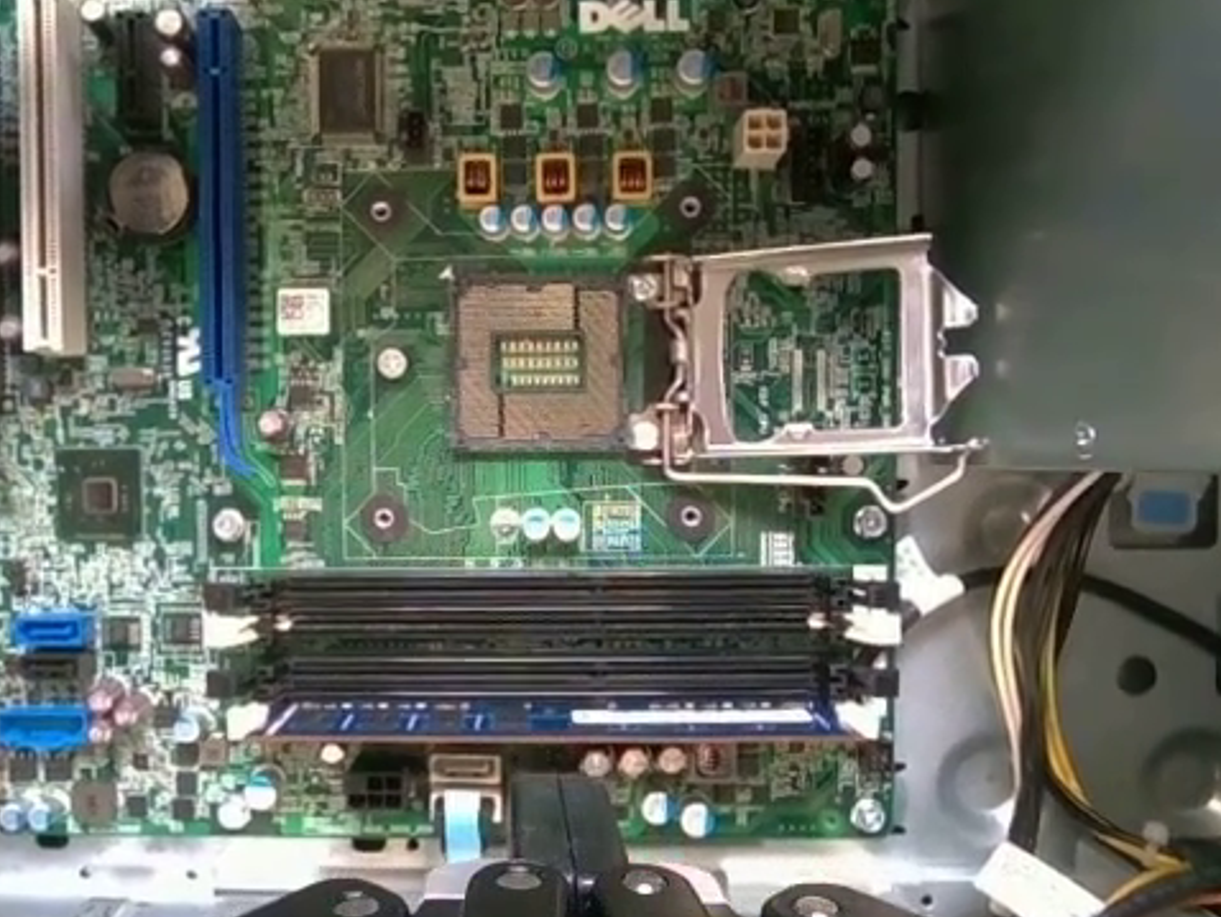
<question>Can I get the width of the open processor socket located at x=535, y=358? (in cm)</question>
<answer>Something like 4.0 cm.</answer>
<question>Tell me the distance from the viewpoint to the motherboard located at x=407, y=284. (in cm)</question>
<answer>I'd say 24.8 cm.</answer>
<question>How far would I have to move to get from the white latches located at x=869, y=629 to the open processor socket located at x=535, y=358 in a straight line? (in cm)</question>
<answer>I get 10.0 cm.</answer>
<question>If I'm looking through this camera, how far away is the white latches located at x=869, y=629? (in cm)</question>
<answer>Approximately 23.0 cm.</answer>
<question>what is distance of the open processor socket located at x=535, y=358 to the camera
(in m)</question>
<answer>Close to 0.246 m.</answer>
